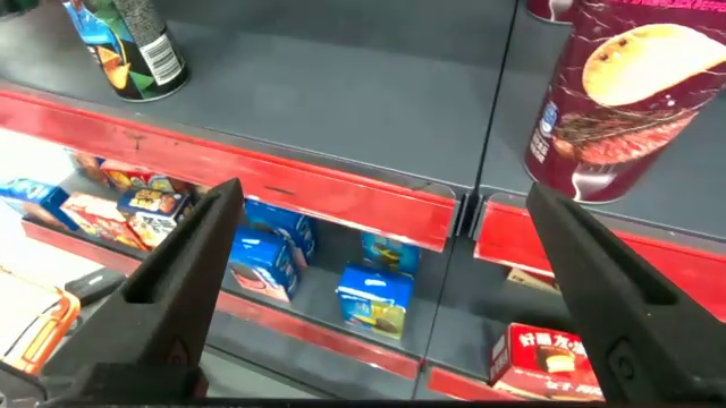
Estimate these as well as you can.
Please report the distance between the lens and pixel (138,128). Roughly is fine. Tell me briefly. Somewhere near 300mm.
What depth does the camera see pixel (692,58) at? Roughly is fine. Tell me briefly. It's roughly 150mm from the lens.
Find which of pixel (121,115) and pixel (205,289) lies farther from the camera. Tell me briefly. I'd go with pixel (121,115).
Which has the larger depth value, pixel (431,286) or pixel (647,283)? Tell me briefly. It would be pixel (431,286).
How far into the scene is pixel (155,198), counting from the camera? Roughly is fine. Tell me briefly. I'd say 631mm.
